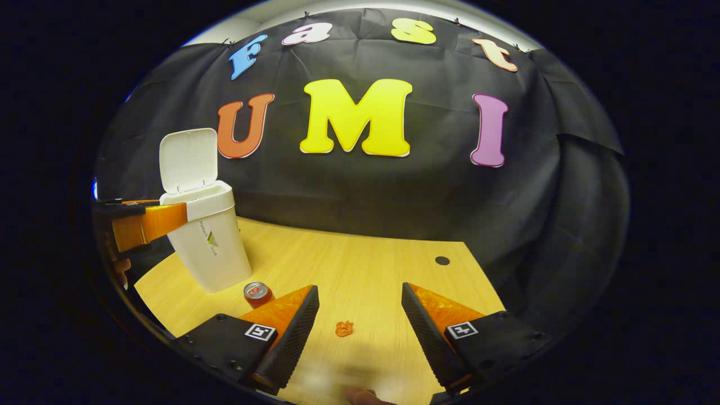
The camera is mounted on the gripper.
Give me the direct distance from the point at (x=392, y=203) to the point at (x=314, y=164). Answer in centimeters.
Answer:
Around 31.0 cm.
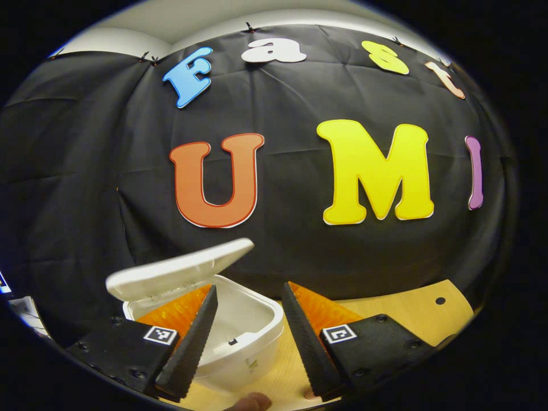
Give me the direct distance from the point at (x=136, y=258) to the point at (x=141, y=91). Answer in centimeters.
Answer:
Around 84.1 cm.
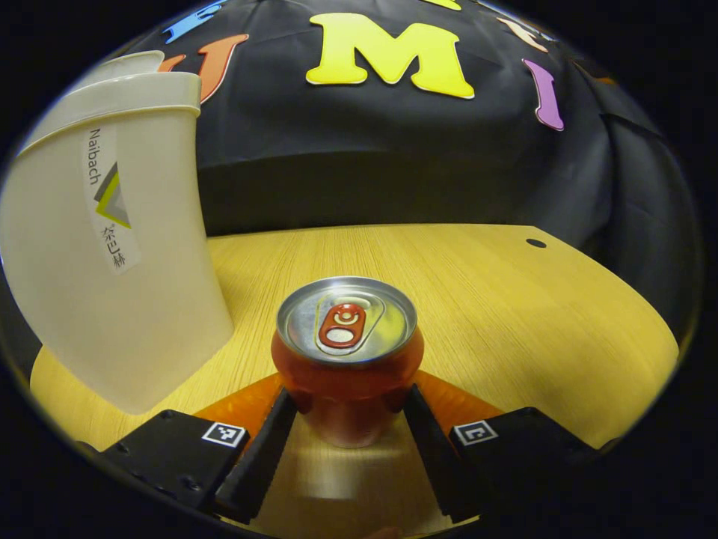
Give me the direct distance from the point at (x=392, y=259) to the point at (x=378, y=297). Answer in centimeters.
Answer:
Around 28.1 cm.
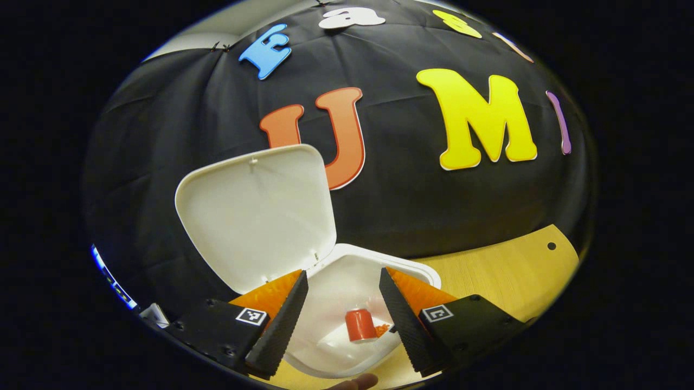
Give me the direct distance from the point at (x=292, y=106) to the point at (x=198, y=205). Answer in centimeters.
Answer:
Around 41.1 cm.
